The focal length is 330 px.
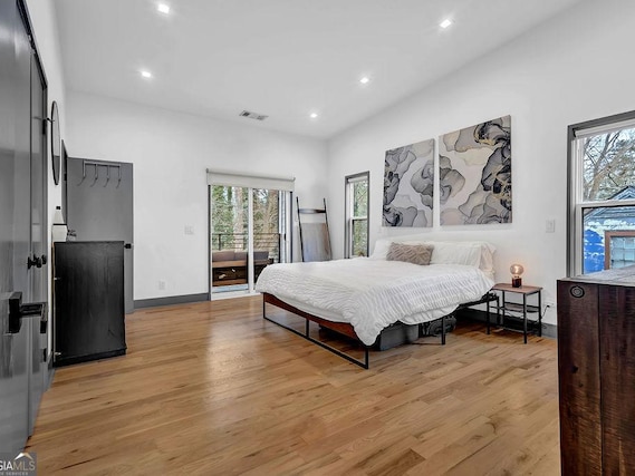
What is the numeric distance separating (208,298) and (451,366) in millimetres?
4016

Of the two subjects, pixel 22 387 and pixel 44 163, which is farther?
pixel 44 163

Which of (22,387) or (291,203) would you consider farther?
(291,203)

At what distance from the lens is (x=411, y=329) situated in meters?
3.25

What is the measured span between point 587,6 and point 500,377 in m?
3.53

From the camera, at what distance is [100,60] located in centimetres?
383

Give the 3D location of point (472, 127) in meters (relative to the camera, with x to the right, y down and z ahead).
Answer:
(1.94, -1.38, 4.12)

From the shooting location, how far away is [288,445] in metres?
1.73

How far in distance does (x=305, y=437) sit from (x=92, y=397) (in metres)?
1.52

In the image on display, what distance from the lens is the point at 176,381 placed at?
2490 mm

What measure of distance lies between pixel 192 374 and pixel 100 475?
1.10 m

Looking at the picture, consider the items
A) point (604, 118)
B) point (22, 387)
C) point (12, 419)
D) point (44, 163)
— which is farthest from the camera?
point (604, 118)

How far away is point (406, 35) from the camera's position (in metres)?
3.50

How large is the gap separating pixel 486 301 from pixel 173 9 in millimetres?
4307

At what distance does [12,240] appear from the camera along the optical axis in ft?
4.17

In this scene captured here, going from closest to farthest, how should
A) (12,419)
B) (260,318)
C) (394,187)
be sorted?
(12,419)
(260,318)
(394,187)

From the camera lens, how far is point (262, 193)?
240 inches

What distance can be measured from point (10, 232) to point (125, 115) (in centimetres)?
436

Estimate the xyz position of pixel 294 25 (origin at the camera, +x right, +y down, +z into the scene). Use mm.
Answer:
(-231, -2122, 3311)

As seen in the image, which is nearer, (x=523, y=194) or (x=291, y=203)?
(x=523, y=194)

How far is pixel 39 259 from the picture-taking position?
74.2 inches

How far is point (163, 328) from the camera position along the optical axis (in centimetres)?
391

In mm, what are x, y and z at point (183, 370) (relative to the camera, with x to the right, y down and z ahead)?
(-1078, 1072, 2697)
